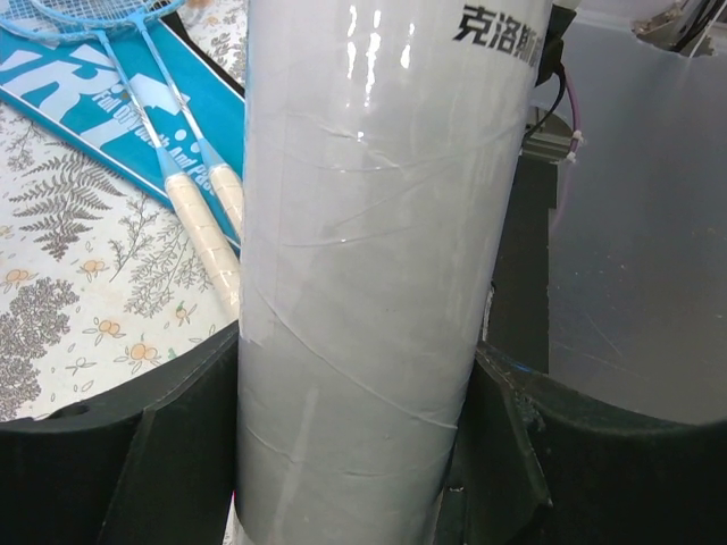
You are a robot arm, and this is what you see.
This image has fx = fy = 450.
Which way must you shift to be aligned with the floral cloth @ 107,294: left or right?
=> left
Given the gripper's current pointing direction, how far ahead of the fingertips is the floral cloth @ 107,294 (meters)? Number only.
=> 0.138
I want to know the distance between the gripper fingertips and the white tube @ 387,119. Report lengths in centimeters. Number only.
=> 8.8
